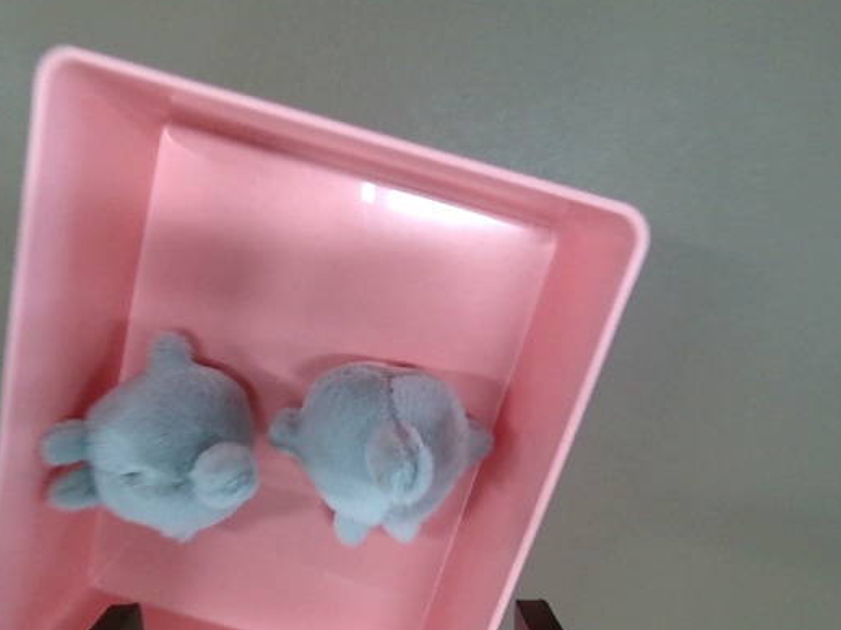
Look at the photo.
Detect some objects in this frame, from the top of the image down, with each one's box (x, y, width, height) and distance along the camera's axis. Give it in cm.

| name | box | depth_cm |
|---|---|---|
| blue plush toy | [42, 333, 216, 208] | 30.8 |
| blue plush toy | [270, 362, 222, 184] | 27.9 |

